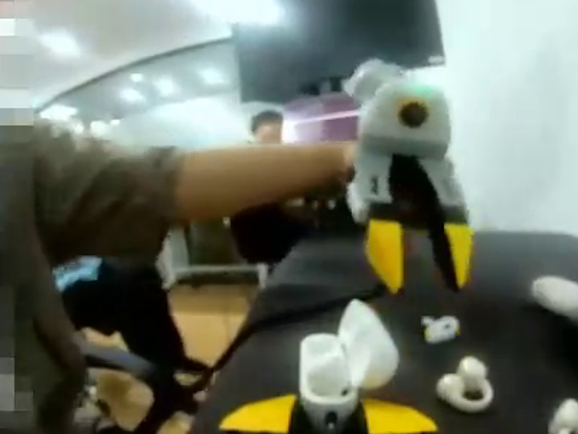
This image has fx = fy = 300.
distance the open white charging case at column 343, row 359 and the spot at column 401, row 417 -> ~1.2 in
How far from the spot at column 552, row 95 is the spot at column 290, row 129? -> approx 29.7 in
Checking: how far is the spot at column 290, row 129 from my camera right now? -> It's 33.3 in away.
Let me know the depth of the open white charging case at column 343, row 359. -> I'd say 3.9 in.
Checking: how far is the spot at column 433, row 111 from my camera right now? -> It's 8.1 in away.
